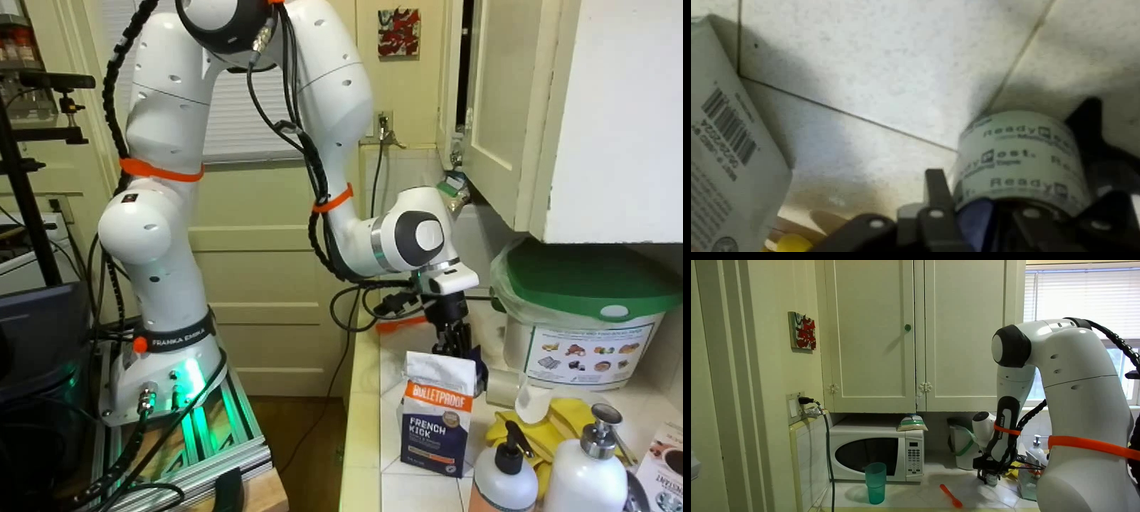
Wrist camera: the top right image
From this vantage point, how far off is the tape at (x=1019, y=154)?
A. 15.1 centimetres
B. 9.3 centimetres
A
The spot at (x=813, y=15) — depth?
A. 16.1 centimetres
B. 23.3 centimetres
A
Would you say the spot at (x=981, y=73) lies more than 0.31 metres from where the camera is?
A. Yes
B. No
B
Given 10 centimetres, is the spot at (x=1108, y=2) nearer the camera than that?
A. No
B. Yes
A
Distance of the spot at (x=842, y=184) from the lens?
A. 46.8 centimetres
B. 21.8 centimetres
B
